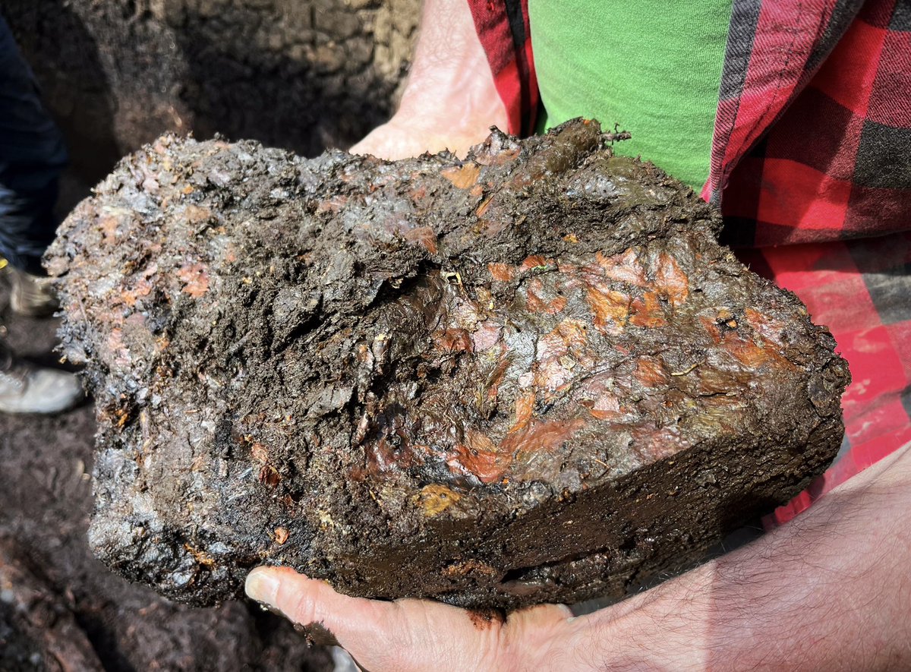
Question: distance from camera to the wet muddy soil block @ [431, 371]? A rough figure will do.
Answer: ~36 centimetres

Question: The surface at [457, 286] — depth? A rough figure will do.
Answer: ~37 centimetres

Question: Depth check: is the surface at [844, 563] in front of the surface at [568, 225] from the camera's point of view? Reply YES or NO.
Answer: YES

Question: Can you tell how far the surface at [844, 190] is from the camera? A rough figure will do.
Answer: ~35 centimetres

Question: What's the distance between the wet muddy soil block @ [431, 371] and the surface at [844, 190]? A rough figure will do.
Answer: ~20 centimetres

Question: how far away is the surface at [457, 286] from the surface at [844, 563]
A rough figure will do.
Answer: ~20 centimetres

